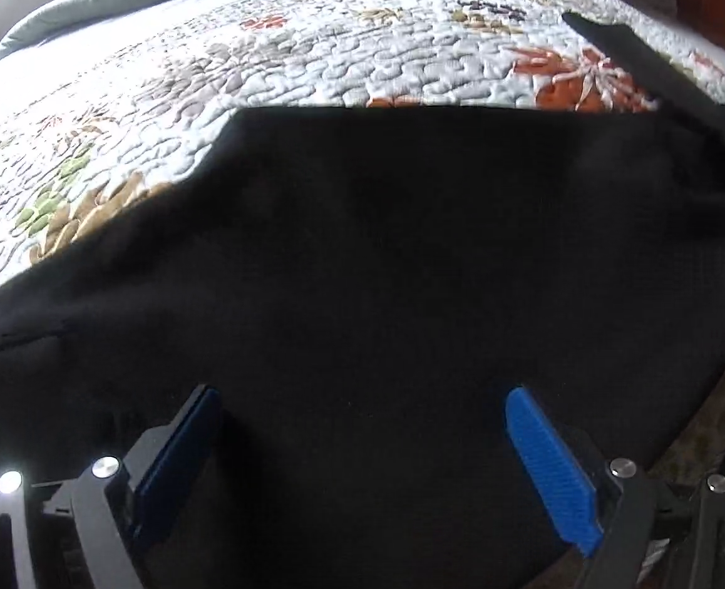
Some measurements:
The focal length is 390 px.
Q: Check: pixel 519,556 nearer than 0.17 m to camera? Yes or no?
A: Yes
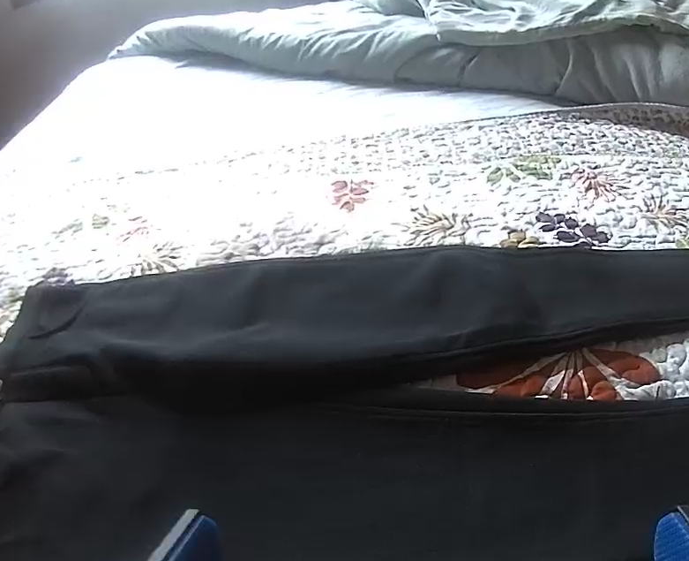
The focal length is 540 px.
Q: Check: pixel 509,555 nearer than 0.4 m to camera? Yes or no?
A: Yes
